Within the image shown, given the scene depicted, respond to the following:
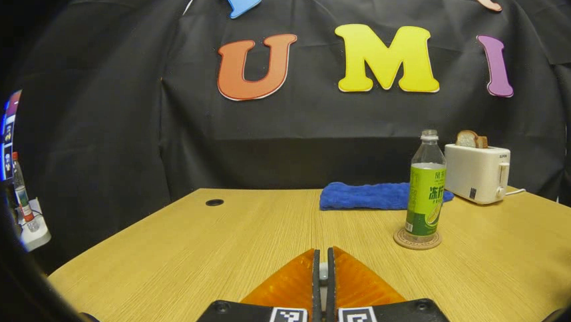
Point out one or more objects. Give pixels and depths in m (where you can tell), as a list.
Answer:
- clear water bottle [426, 199]
- blue towel [375, 195]: 0.473 m
- round coaster [417, 239]: 0.262 m
- white toaster [477, 173]: 0.337 m

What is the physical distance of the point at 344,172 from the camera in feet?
2.038

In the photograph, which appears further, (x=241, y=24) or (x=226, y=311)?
(x=241, y=24)

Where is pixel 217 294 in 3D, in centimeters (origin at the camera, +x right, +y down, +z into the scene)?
(-9.0, 17.7, 19.9)

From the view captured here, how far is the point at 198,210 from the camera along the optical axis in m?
0.501

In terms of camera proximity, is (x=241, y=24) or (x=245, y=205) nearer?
(x=245, y=205)

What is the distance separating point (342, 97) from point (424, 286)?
0.582 meters

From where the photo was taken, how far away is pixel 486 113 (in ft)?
1.555

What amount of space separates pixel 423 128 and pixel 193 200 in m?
0.743

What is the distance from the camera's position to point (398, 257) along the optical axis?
242 millimetres

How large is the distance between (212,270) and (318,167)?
1.522 feet

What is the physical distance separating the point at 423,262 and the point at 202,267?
12.33 inches

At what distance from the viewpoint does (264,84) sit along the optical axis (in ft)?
2.212

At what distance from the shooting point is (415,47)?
509mm

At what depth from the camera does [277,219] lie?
438 mm

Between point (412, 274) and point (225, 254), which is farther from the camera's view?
point (225, 254)

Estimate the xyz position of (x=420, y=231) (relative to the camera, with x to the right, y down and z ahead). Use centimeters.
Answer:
(19.9, 12.3, 25.8)

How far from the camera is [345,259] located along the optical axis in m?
0.125
